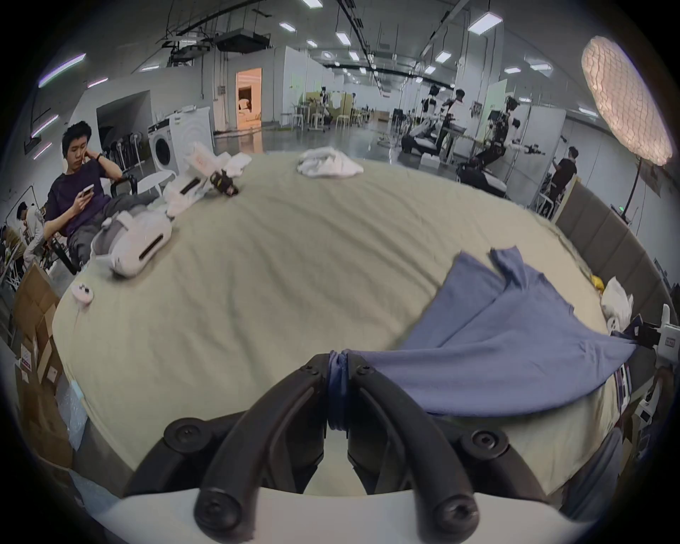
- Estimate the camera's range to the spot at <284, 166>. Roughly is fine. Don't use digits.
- six hundred eighty-three millimetres
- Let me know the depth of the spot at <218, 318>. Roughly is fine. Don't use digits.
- two hundred thirty-four millimetres
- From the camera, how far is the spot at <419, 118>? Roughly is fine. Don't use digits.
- two thousand nine hundred thirty-three millimetres
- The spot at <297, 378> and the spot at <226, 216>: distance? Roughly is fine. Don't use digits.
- four hundred fifty millimetres
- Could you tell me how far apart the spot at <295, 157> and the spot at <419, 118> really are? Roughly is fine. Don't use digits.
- three thousand seven hundred thirteen millimetres
